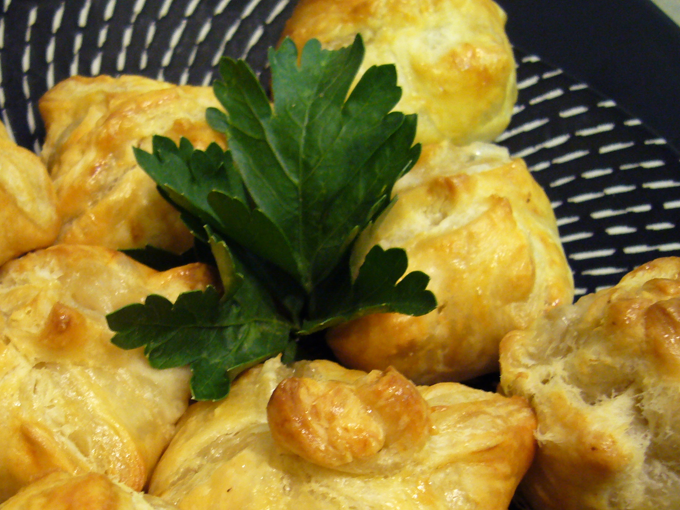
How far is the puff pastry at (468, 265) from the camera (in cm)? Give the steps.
Edges: (351, 262), (568, 262)
True size: about 5.0 cm
Size in the image = 568 - 351 = 217 px
Focal length: about 1070 px
Depth = focal length * true size / size in the image = 1070 * 5.0 / 217 = 24.7 cm
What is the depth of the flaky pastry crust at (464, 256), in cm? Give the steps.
Edges: (350, 262), (568, 262)
True size: about 5.1 cm
Size in the image = 568 - 350 = 218 px
Depth = focal length * true size / size in the image = 1070 * 5.1 / 218 = 25.0 cm
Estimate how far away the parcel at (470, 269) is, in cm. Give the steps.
Edges: (350, 263), (567, 263)
True size: about 5.1 cm
Size in the image = 567 - 350 = 217 px
Depth = focal length * true size / size in the image = 1070 * 5.1 / 217 = 25.1 cm
